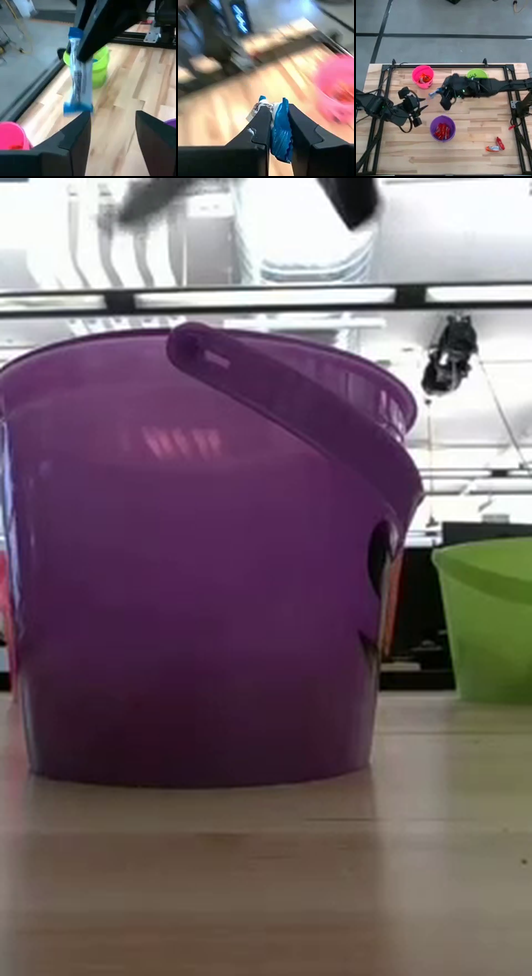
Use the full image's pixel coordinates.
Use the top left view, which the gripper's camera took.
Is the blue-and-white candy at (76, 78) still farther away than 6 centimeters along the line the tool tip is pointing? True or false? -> False
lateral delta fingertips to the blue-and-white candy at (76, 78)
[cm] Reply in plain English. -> My estimate is 3.1 centimeters left.
